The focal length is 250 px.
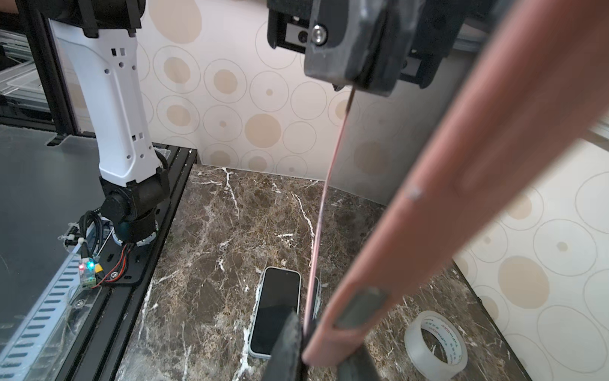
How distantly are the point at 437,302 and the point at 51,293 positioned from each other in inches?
27.65

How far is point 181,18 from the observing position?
0.57m

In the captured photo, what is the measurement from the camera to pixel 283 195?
0.71 m

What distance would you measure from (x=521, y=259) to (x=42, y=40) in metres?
1.10

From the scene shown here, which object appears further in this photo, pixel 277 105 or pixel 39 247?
pixel 277 105

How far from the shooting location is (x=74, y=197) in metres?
0.53

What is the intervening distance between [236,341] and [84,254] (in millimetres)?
280

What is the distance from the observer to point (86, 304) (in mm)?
403

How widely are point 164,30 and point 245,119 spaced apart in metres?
0.26

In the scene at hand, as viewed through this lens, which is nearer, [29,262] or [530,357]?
[29,262]

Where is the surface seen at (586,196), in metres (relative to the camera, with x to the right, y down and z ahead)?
(0.541, 0.010, 0.446)

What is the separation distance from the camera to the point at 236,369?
0.39 meters

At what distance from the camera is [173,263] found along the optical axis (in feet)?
1.59

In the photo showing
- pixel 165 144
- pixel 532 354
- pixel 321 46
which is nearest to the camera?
pixel 321 46

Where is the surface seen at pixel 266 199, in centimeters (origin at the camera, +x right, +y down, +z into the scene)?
(-9.8, 2.2, 67.4)

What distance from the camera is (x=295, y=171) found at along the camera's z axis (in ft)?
2.78

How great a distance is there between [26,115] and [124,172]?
0.58 meters

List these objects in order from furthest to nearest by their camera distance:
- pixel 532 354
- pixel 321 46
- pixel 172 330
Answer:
pixel 532 354
pixel 172 330
pixel 321 46

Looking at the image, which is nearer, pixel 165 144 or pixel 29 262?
pixel 29 262

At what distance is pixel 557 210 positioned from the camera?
49.0cm

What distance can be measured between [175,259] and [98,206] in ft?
0.64

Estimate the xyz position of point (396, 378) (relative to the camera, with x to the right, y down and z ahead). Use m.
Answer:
(0.157, 0.297, 0.427)

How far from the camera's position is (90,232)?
18.49 inches
